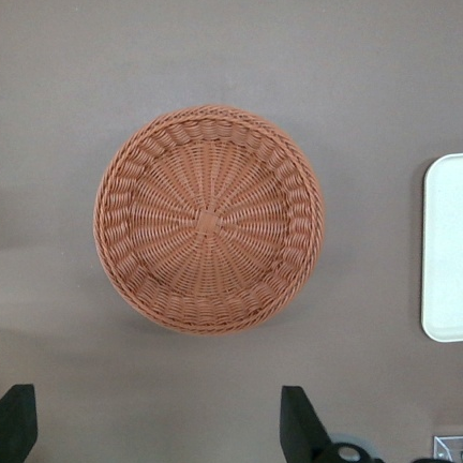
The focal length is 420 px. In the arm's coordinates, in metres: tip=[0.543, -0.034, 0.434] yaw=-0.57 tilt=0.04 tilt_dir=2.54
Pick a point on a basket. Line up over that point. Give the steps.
Basket: pixel (208, 220)
Spot straight below the gripper: (194, 246)
Error right in the picture ≈ 0.020 m
Error up in the picture ≈ 0.036 m
Picture right, in the arm's axes = (cos(yaw), sin(yaw)) = (cos(-0.57), sin(-0.57)) = (0.842, -0.540)
Picture up, in the arm's axes = (-sin(yaw), cos(yaw)) = (0.540, 0.842)
Move = error right × picture right + error up × picture up = 0.020 × (0.842, -0.540) + 0.036 × (0.540, 0.842) = (0.036, 0.020) m
New position = tip + move = (0.543, -0.034) + (0.036, 0.020) = (0.579, -0.014) m
Length of the move = √(0.036² + 0.020²) = 0.041 m
Lined up to begin with (within 0.02 m)? 0.041 ≥ 0.02, so no
